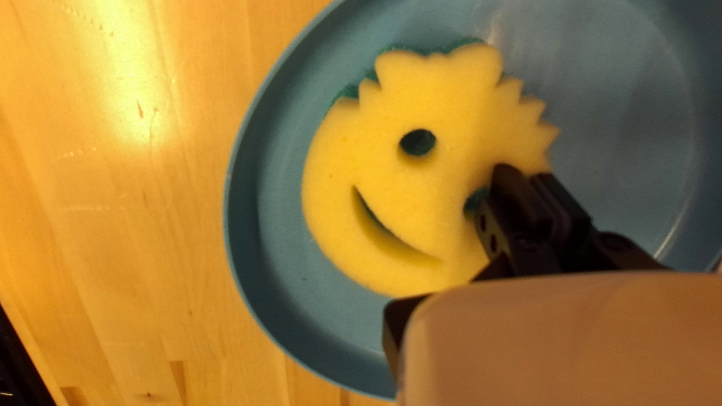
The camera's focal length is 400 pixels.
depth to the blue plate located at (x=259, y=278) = 20.4 cm
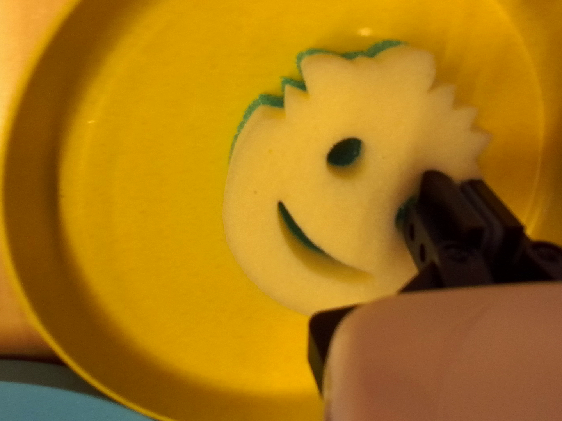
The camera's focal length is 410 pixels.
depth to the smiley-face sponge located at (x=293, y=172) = 14.8 cm
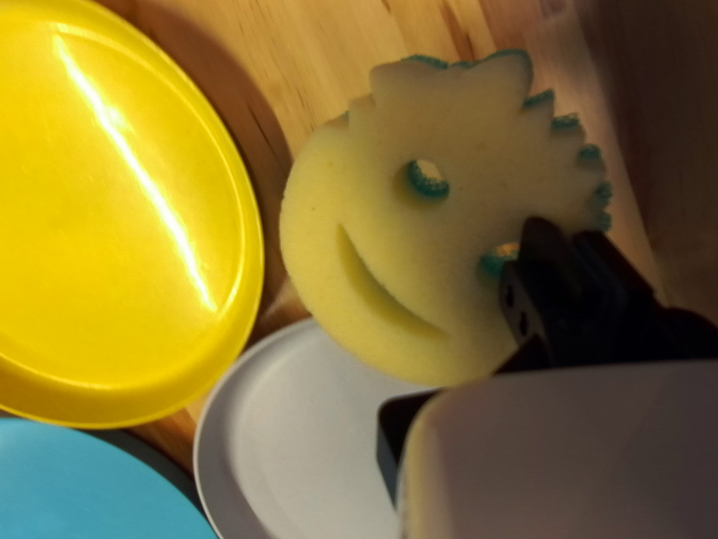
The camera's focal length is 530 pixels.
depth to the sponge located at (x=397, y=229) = 15.4 cm
